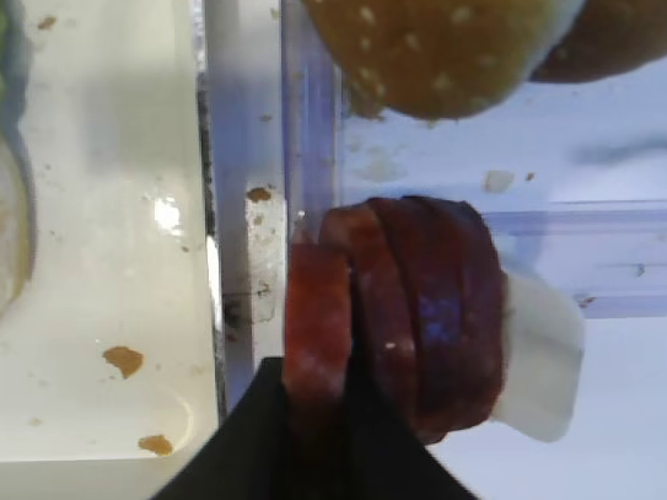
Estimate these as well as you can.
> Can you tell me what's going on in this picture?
A dark gripper reaches toward a row of upright reddish slices with a white piece behind them, near sesame-topped buns in a clear container and a cream-colored tray dotted with crumbs.
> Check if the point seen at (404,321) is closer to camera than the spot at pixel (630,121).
Yes
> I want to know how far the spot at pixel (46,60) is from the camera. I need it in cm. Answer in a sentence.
It's about 15.3 centimetres away.
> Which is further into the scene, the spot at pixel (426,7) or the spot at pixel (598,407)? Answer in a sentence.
My answer is the spot at pixel (598,407).
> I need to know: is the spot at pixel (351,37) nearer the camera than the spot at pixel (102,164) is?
Yes
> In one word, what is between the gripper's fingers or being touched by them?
Slice
